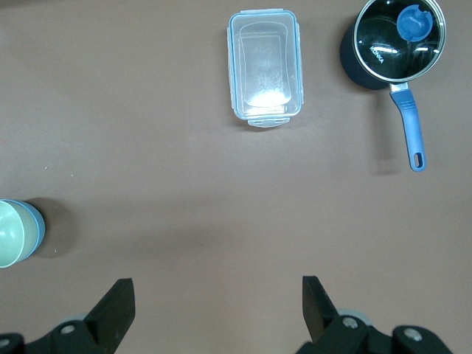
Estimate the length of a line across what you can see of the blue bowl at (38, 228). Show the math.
True size: about 11.8 cm
Edge pixels: (22, 201), (22, 259)
Size in the image = 259 - 201 = 58 px
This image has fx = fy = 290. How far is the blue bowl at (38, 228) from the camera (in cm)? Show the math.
Distance = focal length * true size / size in the image = 290 * 11.8 / 58 = 59.0 cm
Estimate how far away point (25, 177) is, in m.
0.625
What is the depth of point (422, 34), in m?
0.501
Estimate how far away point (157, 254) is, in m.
0.640
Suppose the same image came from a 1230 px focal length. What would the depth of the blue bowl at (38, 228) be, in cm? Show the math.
Distance = focal length * true size / size in the image = 1230 * 11.8 / 58 = 250.2 cm
